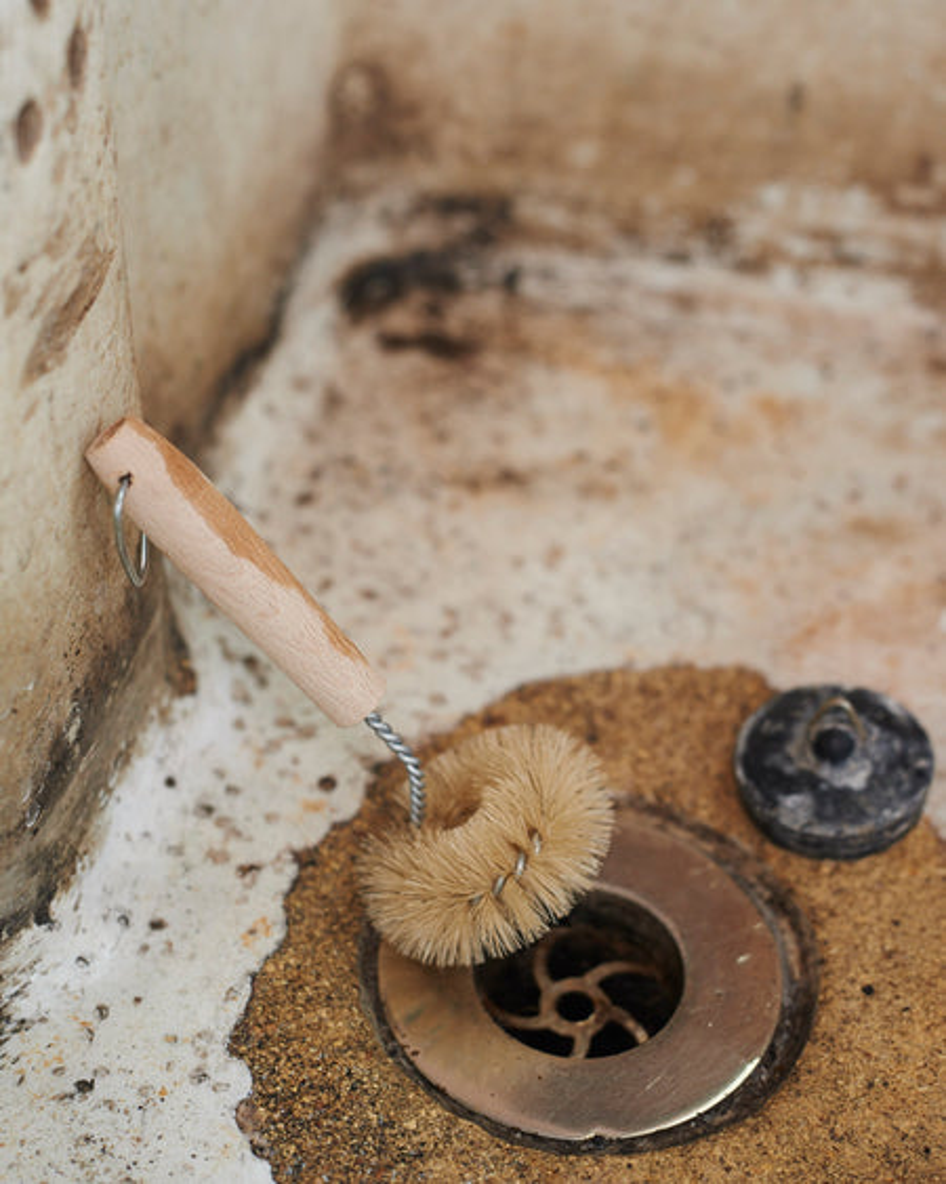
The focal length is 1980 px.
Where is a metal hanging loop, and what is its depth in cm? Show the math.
Pixel: (122, 547)
Edges: (118, 480), (137, 587)
Size in the image = sqrt((137 - 118)^2 + (587 - 480)^2) = 109 px
Physical size: about 2.7 cm
Depth = focal length * physical size / size in the image = 1980 * 2.7 / 109 = 49.0 cm
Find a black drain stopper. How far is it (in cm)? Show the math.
Pixel: (833, 770)
Edges: (736, 760), (930, 781)
Size in the image = sqrt((930 - 736)^2 + (781 - 760)^2) = 195 px
Physical size: about 5.4 cm
Depth = focal length * physical size / size in the image = 1980 * 5.4 / 195 = 54.8 cm
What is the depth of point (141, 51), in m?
0.569
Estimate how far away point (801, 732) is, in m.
0.563
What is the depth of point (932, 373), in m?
0.708
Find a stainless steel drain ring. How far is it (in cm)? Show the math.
Pixel: (667, 1067)
Edges: (423, 1079), (810, 945)
Size in the image = sqrt((810 - 423)^2 + (1079 - 945)^2) = 410 px
Physical size: about 10.5 cm
Depth = focal length * physical size / size in the image = 1980 * 10.5 / 410 = 50.7 cm
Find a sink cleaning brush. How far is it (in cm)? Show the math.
Pixel: (465, 802)
Edges: (104, 432), (558, 915)
Size in the image = sqrt((558 - 104)^2 + (915 - 432)^2) = 663 px
Physical size: about 16.8 cm
Depth = focal length * physical size / size in the image = 1980 * 16.8 / 663 = 50.2 cm
